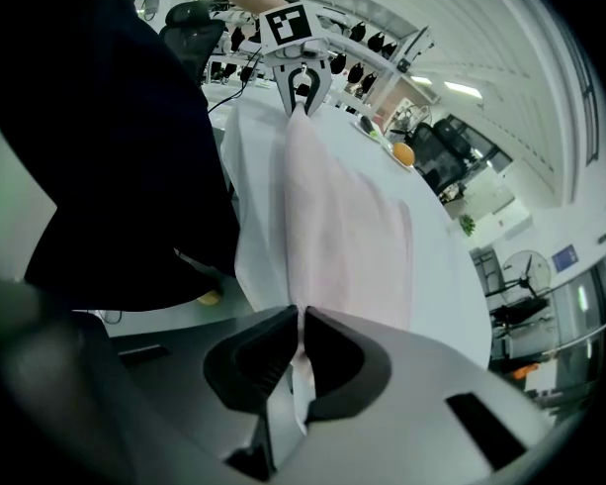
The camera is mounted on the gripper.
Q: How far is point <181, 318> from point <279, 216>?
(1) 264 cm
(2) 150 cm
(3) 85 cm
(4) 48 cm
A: 3
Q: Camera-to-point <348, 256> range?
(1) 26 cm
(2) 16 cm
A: 2
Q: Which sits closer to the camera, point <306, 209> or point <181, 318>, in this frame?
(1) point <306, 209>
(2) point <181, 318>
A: 1
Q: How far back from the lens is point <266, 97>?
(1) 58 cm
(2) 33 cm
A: 2
